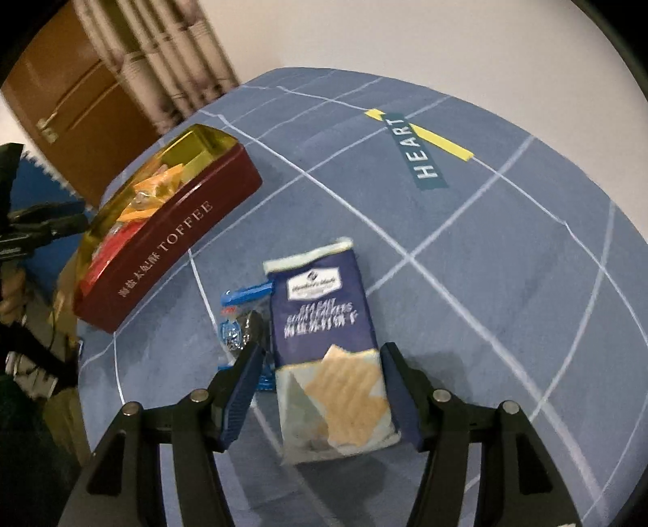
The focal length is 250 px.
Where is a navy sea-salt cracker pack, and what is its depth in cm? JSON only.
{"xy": [324, 324], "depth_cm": 11.3}
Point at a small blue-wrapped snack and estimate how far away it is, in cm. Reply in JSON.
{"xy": [239, 324], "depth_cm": 13.5}
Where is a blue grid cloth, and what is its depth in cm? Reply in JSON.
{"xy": [506, 264], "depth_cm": 12.6}
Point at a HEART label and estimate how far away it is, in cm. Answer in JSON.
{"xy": [421, 150], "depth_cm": 19.1}
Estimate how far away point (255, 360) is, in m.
0.097
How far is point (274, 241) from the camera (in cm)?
18.0
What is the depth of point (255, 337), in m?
0.128
